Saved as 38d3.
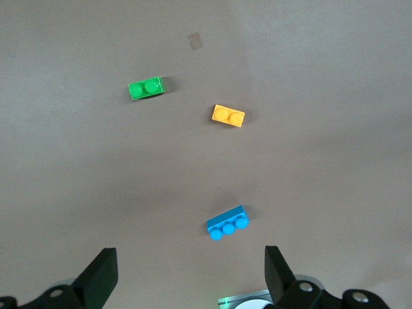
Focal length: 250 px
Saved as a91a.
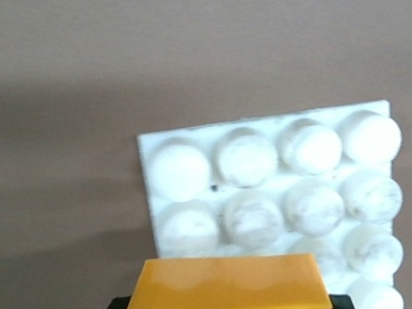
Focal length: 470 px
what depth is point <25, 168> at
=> approx. 0.224 meters
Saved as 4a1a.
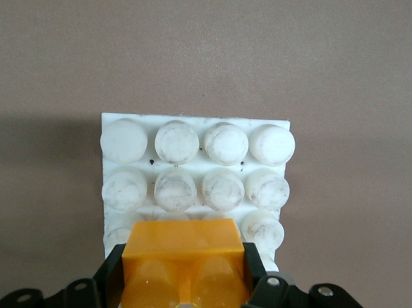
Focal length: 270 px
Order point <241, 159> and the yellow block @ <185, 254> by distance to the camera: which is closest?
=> the yellow block @ <185, 254>
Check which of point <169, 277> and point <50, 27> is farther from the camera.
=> point <50, 27>
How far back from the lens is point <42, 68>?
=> approx. 0.166 meters
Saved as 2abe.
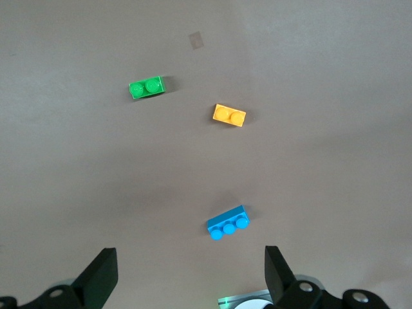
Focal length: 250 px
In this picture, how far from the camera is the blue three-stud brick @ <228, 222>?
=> approx. 0.563 meters
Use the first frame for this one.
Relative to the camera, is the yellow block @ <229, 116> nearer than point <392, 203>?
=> yes
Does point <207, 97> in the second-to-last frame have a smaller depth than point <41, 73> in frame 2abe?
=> yes
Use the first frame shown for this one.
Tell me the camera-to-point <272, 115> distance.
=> approx. 0.545 meters
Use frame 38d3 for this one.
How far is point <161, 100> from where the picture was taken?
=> approx. 0.532 meters
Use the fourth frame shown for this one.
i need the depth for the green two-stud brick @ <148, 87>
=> approx. 0.473 meters
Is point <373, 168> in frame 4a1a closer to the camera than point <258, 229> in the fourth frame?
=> yes
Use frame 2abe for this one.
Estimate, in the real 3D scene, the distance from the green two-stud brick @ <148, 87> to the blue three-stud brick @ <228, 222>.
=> approx. 0.335 meters
